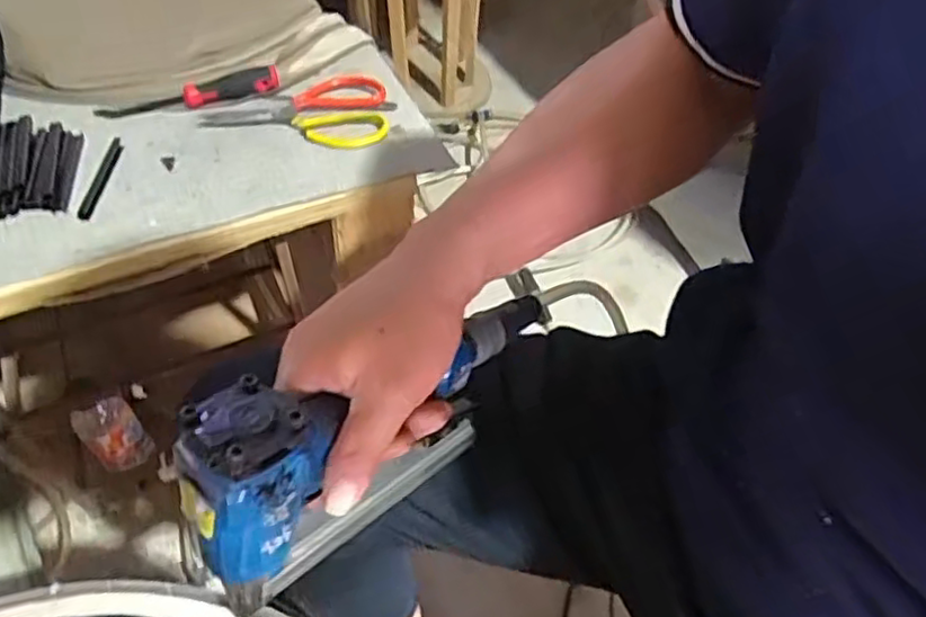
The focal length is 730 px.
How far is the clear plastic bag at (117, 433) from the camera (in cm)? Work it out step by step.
Endpoints: (95, 401), (137, 468)
Actual size ≈ 10.5 cm
Apparent size = √((137 − 95)² + (468 − 401)²) = 79 px
Depth = focal length × actual size ÷ apparent size = 730 × 10.5 ÷ 79 = 97.0 cm
